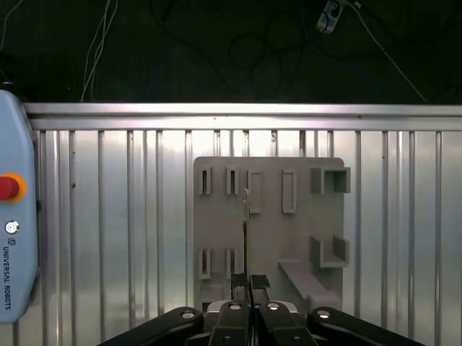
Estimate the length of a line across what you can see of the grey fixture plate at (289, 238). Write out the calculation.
Actual span ≈ 20.5 cm
Edges: (193, 233), (342, 234)
Span in pixels = √((342 − 193)² + (234 − 233)²) = 149 px
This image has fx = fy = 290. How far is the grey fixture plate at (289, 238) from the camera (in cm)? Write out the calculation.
Distance from the camera = focal length × actual span / span in pixels = 290 × 20.5 / 149 = 39.9 cm
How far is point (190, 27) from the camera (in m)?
1.202
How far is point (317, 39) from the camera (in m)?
1.230
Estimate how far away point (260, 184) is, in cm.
39.1
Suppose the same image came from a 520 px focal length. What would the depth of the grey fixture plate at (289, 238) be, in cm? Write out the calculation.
Distance from the camera = focal length × actual span / span in pixels = 520 × 20.5 / 149 = 71.5 cm
